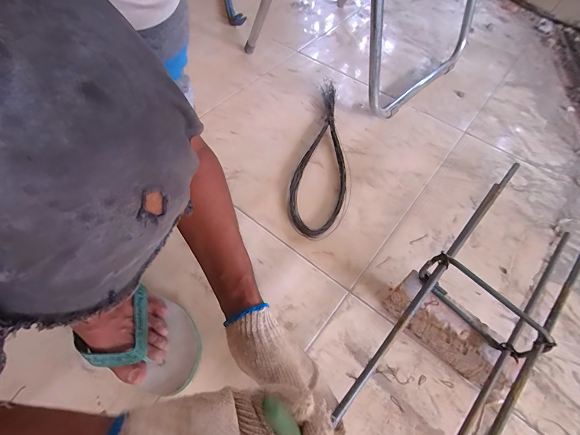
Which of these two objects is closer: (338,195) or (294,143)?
(338,195)

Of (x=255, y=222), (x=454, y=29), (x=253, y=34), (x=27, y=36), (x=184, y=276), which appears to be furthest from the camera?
(x=454, y=29)

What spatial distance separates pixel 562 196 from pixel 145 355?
81.2 cm

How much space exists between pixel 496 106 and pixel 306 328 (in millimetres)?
729

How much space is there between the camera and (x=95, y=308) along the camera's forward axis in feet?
0.514

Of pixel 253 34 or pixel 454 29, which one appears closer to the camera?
pixel 253 34

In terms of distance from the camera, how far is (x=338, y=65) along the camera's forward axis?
0.855 meters

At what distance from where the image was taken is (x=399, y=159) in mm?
670

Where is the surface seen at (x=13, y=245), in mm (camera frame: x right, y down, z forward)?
(-112, 11, 125)

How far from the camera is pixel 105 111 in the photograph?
0.374 ft

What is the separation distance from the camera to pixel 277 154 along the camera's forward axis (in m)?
0.652

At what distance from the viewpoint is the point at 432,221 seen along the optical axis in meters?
0.590

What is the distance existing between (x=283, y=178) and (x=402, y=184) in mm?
247

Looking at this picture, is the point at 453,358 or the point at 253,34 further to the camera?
the point at 253,34

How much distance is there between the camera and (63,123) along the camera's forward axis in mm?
108

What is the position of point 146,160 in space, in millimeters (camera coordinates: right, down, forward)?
(-62, -24, 133)

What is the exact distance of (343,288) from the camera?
51.6 centimetres

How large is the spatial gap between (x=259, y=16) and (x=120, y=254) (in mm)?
746

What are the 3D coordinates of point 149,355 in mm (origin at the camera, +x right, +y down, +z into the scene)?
(-192, 189, 423)

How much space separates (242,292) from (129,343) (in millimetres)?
204

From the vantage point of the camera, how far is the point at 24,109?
10.1 cm

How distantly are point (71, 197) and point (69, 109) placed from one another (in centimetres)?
3.4

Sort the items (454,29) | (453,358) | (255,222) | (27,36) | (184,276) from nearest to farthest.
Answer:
(27,36), (453,358), (184,276), (255,222), (454,29)
